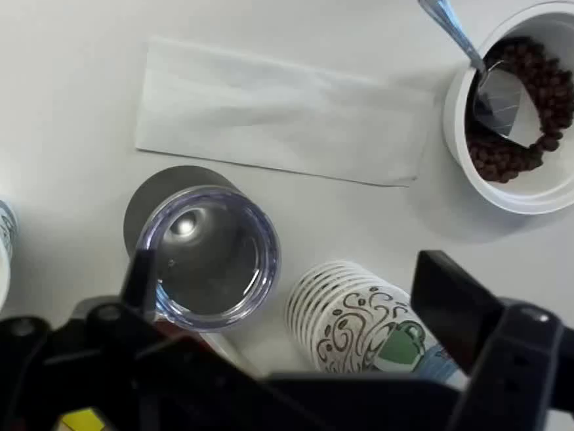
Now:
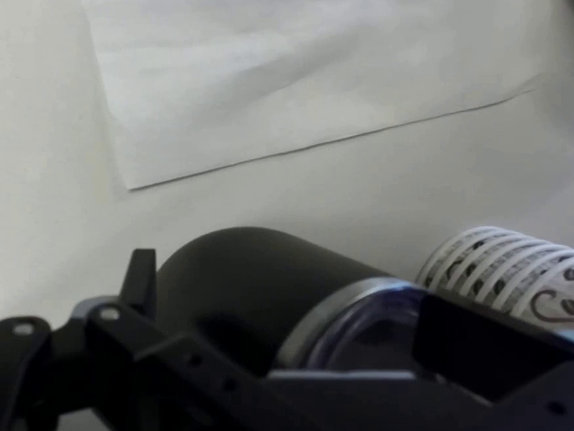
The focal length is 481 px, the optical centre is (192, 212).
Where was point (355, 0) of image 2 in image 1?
[303, 91]
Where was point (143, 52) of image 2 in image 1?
[172, 76]
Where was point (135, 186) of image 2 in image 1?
[140, 147]
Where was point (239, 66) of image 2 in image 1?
[223, 103]
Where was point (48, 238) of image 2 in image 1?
[81, 158]
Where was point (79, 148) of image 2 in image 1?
[117, 115]
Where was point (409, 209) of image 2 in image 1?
[303, 230]
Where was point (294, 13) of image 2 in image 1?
[265, 86]
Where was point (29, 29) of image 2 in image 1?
[115, 42]
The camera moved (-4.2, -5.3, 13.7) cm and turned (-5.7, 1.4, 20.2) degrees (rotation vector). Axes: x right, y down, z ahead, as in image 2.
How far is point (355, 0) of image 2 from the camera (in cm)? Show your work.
Match in image 1: (303, 91)
Lens distortion: small
With the camera's turn undone = (303, 91) rotated by (5.7, -1.4, -20.2) degrees = (236, 10)
Disparity in x = 236 - 355 = -119 px
Pixels from centre = 236 - 192 = 44 px
Depth = (focal length * move right - pixels from centre * move ahead) / disparity = (481 * (-4.2) - 44 * 13.7) / (-119) = (-2020.2 - 602.8) / (-119) = -2623 / (-119) = 22.0 cm
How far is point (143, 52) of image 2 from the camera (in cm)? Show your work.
Match in image 1: (172, 76)
Lens distortion: small
With the camera's turn undone = (172, 76) rotated by (5.7, -1.4, -20.2) degrees = (104, 41)
Disparity in x = 104 - 143 = -39 px
Pixels from centre = 104 - 192 = -88 px
Depth = (focal length * move right - pixels from centre * move ahead) / disparity = (481 * (-4.2) - (-88) * 13.7) / (-39) = (-2020.2 - (-1205.6)) / (-39) = -814.6 / (-39) = 20.9 cm
